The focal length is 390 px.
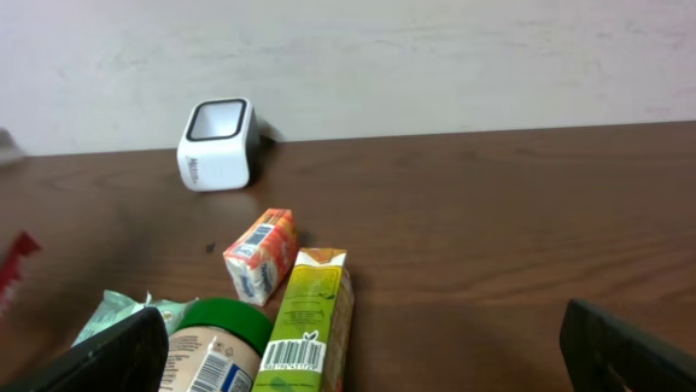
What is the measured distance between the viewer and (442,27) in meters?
0.524

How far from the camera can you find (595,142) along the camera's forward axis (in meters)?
0.529

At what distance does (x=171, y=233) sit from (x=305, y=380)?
11.71 inches

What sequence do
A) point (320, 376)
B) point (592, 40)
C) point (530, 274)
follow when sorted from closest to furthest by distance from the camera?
point (320, 376)
point (530, 274)
point (592, 40)

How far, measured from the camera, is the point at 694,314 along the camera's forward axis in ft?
0.913

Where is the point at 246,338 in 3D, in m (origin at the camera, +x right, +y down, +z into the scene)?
(-0.060, 0.085, 0.234)

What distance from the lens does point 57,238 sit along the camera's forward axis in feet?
1.485

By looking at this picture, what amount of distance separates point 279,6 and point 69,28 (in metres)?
0.314

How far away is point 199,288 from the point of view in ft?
1.170

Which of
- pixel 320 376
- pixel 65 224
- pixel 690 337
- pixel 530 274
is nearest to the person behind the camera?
pixel 320 376

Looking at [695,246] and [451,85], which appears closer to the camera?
[695,246]

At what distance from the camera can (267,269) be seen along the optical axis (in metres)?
0.322

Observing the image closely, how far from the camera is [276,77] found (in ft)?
1.907

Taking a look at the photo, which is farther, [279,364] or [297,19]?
[297,19]

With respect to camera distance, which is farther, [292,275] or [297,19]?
[297,19]

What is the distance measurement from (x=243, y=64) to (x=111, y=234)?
0.958 ft

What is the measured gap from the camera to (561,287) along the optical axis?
0.314 metres

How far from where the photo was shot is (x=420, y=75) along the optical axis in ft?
1.837

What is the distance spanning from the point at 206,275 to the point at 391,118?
35.8 cm

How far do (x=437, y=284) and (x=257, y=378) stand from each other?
176 millimetres

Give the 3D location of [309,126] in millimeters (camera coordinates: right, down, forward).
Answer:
(-60, -110, 617)

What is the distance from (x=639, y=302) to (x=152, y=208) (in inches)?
20.19

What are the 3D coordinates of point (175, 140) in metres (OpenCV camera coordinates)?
(-0.285, -0.092, 0.653)
